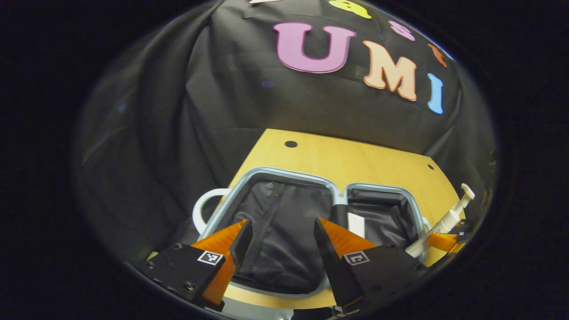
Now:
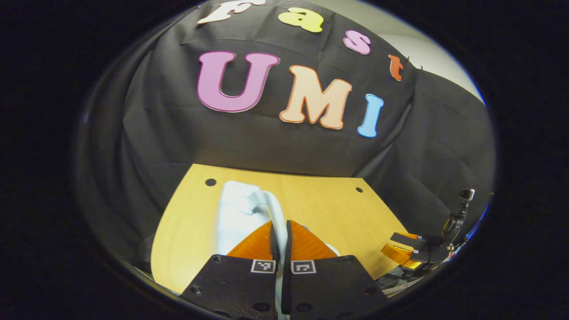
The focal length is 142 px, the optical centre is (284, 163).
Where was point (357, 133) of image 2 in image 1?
[428, 107]
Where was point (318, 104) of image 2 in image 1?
[394, 75]
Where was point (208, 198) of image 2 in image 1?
[290, 159]
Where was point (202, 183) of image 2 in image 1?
[281, 144]
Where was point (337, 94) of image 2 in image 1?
[406, 69]
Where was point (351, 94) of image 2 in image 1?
[417, 71]
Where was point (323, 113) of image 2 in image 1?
[399, 84]
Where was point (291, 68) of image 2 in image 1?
[365, 42]
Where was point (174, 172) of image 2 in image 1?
[244, 138]
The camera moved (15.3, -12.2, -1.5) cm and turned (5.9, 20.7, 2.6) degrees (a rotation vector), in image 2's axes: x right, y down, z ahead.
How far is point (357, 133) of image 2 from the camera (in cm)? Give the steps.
Same point in image 1: (428, 107)
Lens distortion: too large to triangulate
Depth ≈ 70.5 cm
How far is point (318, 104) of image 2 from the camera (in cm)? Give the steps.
Same point in image 1: (394, 75)
Lens distortion: too large to triangulate
Depth ≈ 56.7 cm
